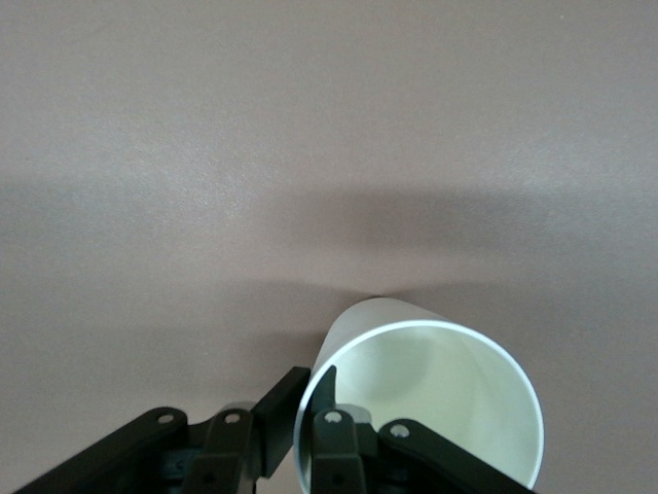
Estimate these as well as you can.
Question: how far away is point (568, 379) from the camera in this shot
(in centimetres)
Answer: 21.6 cm

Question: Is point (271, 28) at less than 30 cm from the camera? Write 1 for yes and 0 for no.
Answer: 1

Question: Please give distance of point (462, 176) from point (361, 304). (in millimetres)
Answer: 82 mm

